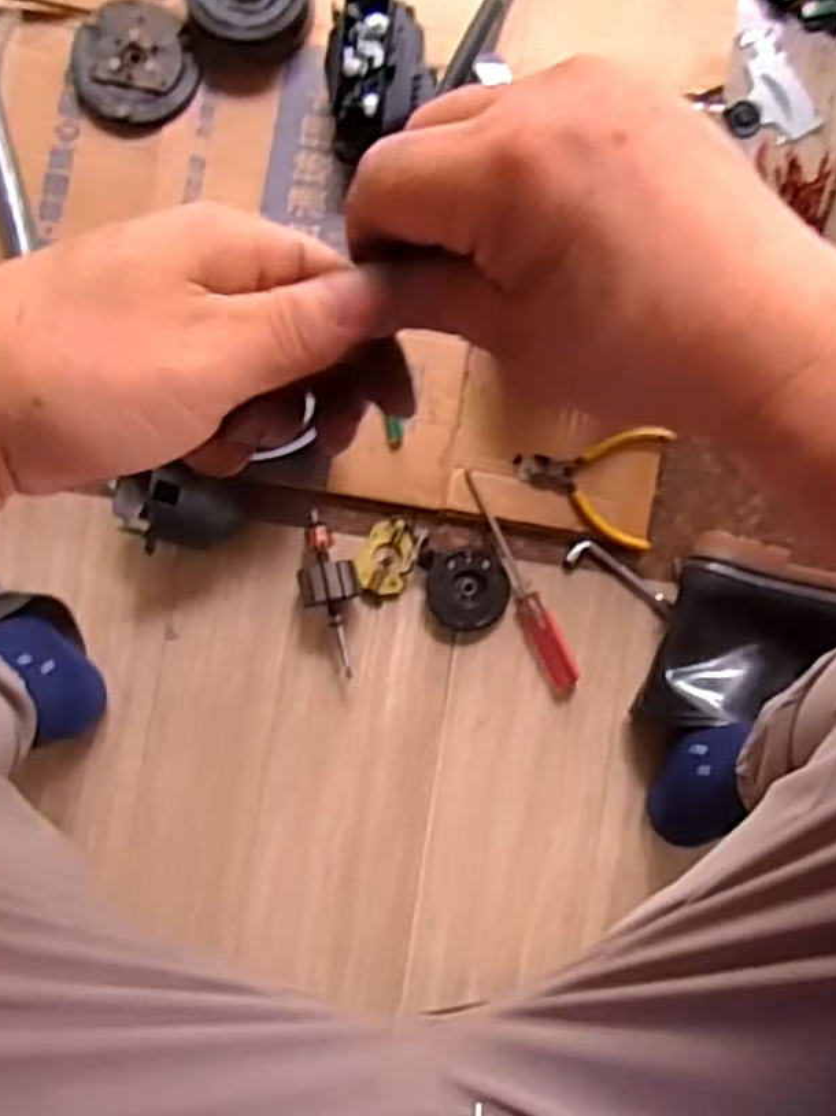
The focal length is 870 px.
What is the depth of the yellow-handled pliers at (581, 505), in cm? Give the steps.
Edge pixels: (515, 460), (651, 548)
True size parallel to the image plane: about 13.6 cm
Apparent size = sqrt((651 - 515)^2 + (548 - 460)^2) = 162 px
Depth = focal length * true size / apparent size = 870 * 13.6 / 162 = 73.0 cm
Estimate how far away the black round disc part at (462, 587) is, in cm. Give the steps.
Edge pixels: (467, 545), (467, 642)
True size parallel to the image plane: about 8.2 cm
Apparent size = 642 - 545 = 97 px
Depth = focal length * true size / apparent size = 870 * 8.2 / 97 = 73.5 cm
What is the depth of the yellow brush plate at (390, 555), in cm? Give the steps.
Edge pixels: (407, 521), (367, 601)
True size parallel to the image plane: about 7.6 cm
Apparent size = sqrt((407 - 367)^2 + (601 - 521)^2) = 89 px
Depth = focal length * true size / apparent size = 870 * 7.6 / 89 = 74.3 cm
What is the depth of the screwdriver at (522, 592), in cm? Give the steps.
Edge pixels: (467, 473), (572, 697)
True size parallel to the image plane: about 21.1 cm
Apparent size = sqrt((572 - 467)^2 + (697 - 473)^2) = 247 px
Depth = focal length * true size / apparent size = 870 * 21.1 / 247 = 74.3 cm
